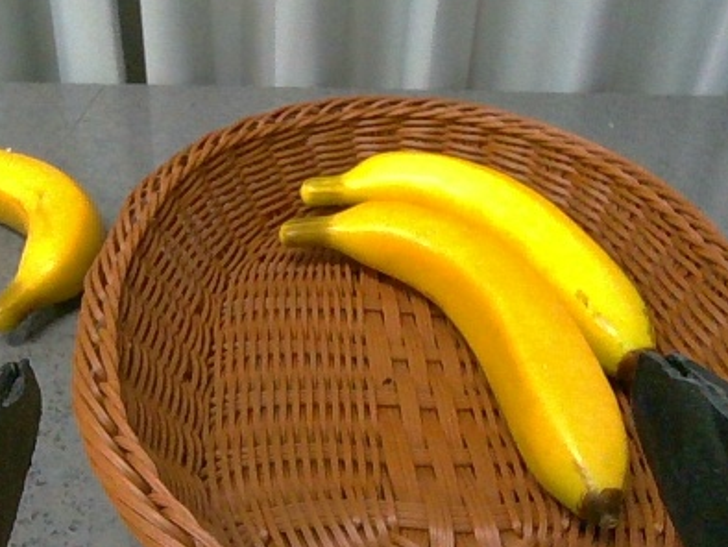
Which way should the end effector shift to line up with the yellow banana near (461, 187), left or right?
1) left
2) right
2) right
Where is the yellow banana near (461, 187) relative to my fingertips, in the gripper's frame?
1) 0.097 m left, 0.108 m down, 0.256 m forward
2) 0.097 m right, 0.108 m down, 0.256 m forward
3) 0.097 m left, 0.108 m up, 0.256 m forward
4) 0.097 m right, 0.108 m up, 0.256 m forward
2) 0.097 m right, 0.108 m down, 0.256 m forward
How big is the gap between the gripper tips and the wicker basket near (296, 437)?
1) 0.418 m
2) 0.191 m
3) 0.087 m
2) 0.191 m
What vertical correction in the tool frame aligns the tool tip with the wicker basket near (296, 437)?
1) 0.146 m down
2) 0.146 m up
1) 0.146 m down
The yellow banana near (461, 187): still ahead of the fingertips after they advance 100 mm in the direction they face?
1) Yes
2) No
1) Yes
